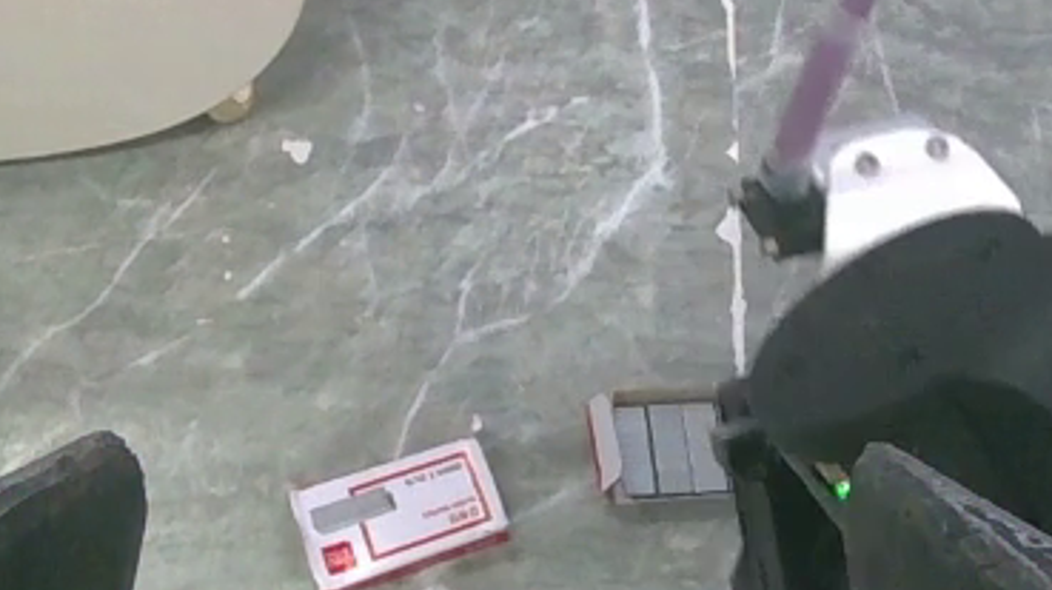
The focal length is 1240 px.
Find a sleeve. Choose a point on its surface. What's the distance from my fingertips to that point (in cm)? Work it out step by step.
Where the fingertips would meet: at (488, 466), depth ≈ 14.9 cm
Sleeve: at (403, 517), depth ≈ 42.1 cm
Ahead = object depth - fingertip depth = 42.1 - 14.9 = 27.2 cm
Right of the fingertips ≈ -4.0 cm
Down from the fingertips ≈ 5.0 cm
Distance = sqrt(ahead^2 + right^2 + down^2) = sqrt(27.2^2 + (-4.0)^2 + 5.0^2) = 27.9 cm
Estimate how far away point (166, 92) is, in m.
0.442
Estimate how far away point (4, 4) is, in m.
0.384
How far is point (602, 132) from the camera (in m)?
0.517
